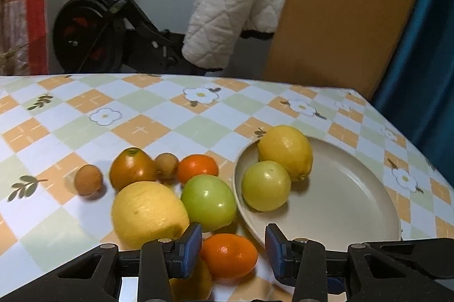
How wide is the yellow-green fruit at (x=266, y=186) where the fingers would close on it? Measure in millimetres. My estimate is 46 mm.
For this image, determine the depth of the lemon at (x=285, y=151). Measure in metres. It's 0.258 m away.
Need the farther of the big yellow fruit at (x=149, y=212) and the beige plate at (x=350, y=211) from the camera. The farther one is the beige plate.
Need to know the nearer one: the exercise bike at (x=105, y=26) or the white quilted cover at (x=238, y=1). That's the white quilted cover.
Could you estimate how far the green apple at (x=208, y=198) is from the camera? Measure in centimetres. The depth is 20.3 cm.
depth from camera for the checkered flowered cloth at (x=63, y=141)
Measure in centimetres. It's roughly 25.9 cm from the lens.
